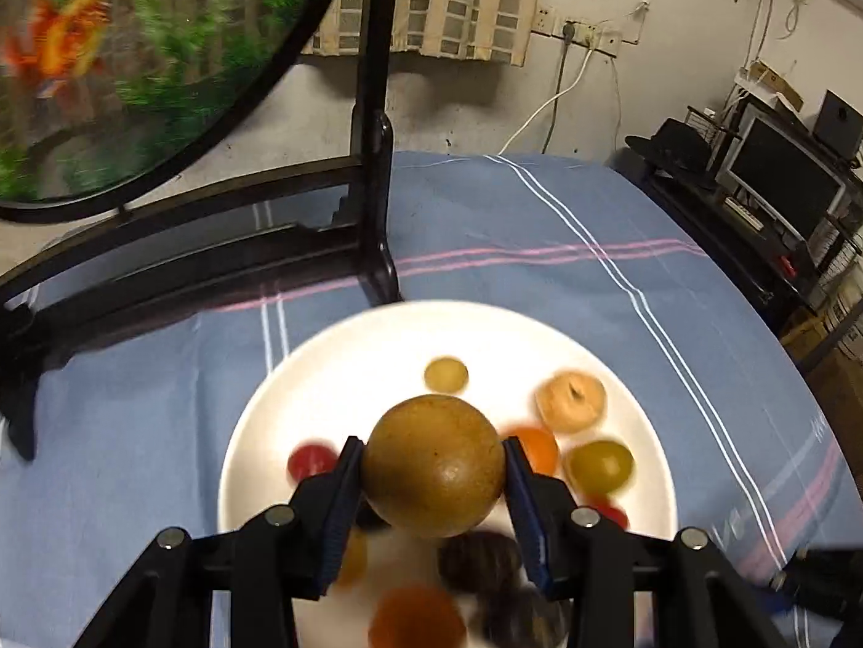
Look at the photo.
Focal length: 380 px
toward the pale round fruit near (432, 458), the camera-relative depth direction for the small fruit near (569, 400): closer
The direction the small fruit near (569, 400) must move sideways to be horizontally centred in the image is left.
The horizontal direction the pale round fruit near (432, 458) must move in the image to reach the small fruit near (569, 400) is right.
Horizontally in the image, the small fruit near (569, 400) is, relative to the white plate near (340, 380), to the right.
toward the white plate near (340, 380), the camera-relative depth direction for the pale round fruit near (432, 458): farther
